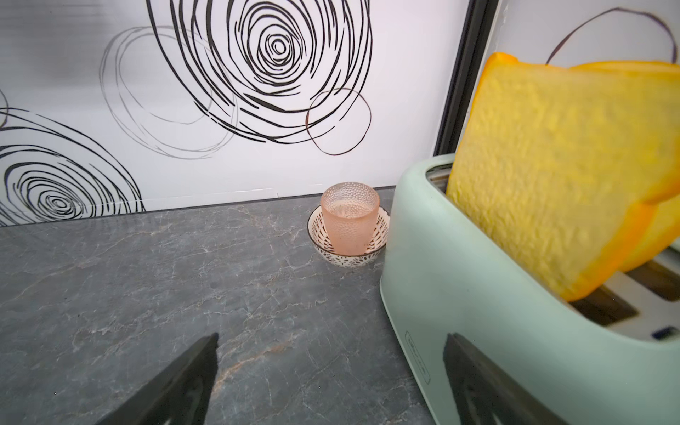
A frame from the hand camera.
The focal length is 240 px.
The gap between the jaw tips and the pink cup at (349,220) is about 182 mm.
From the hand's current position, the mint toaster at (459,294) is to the right.
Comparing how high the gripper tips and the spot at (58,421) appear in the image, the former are higher.
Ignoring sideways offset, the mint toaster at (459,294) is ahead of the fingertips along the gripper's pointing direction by 42 mm.
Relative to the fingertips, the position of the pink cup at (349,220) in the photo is higher.
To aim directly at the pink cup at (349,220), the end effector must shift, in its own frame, down.
